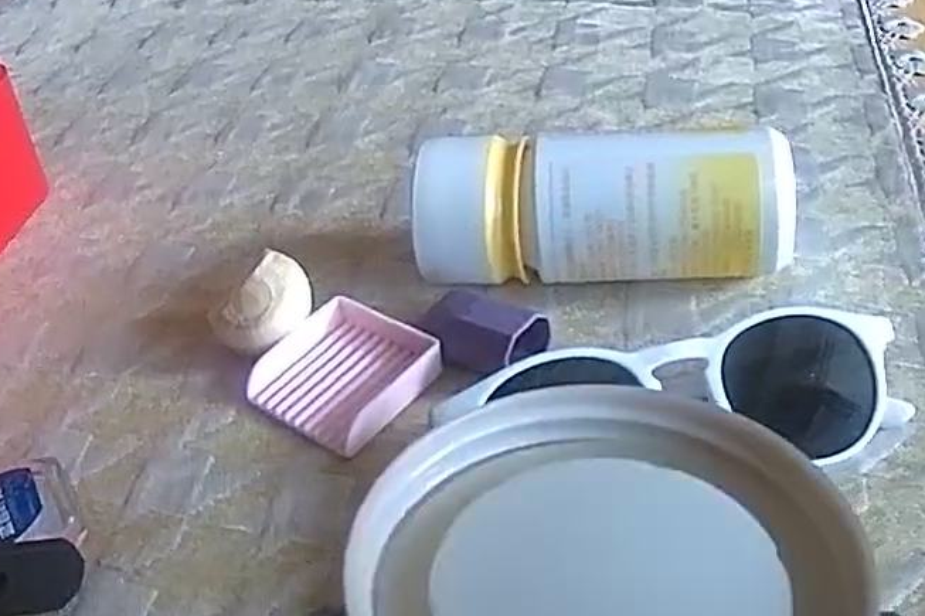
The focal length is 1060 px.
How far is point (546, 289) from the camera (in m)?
0.321
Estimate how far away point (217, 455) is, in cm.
27.8
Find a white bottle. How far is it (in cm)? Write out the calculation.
Pixel: (560, 206)
Opposite edges: (412, 212), (794, 201)
Apparent span = √((794 − 412)² + (212 − 201)²) = 382 px
Physical span ≈ 10.9 cm
Distance from the camera = focal length × physical span / apparent span = 1060 × 10.9 / 382 = 30.2 cm
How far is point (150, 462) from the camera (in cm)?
27.7
